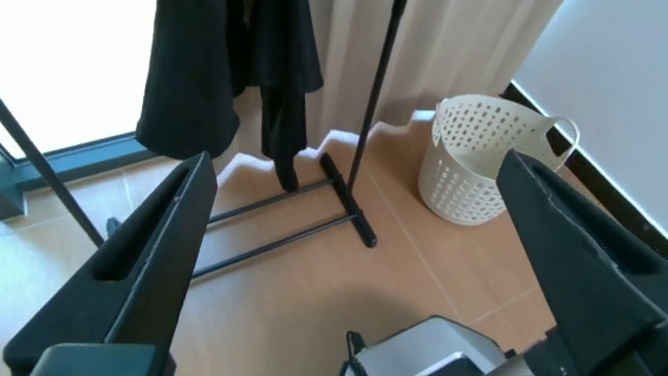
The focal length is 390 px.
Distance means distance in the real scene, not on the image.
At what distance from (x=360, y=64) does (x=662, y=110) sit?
3.233 feet

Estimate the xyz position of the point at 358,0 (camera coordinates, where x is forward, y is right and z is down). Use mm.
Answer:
(1033, 68, -513)

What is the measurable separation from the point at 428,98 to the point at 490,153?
33.3cm

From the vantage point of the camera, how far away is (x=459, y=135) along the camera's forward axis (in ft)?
4.760

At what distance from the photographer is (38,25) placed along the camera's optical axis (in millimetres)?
942

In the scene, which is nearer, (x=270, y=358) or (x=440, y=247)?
(x=270, y=358)

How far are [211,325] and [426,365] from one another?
608 mm

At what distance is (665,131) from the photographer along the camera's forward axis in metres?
1.234

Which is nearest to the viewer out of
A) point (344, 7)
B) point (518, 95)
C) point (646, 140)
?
point (344, 7)

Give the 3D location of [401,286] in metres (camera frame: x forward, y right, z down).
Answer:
(1.237, 0.215, 0.315)

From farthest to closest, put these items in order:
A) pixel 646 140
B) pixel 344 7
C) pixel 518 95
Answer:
pixel 518 95 → pixel 646 140 → pixel 344 7

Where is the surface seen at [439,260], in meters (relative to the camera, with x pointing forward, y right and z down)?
(1.305, 0.356, 0.245)

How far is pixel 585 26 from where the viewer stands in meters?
1.353

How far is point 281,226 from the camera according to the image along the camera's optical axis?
51.25 inches

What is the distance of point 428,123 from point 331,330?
988 millimetres

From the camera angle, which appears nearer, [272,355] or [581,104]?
[272,355]

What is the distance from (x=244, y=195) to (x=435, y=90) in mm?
864

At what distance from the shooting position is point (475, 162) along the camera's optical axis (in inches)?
59.91

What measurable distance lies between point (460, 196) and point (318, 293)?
0.543 m

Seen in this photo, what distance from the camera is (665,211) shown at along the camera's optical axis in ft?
4.292

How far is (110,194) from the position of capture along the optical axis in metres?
1.299

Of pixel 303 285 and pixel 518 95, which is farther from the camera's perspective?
pixel 518 95

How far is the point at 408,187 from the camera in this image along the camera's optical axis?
4.808 ft
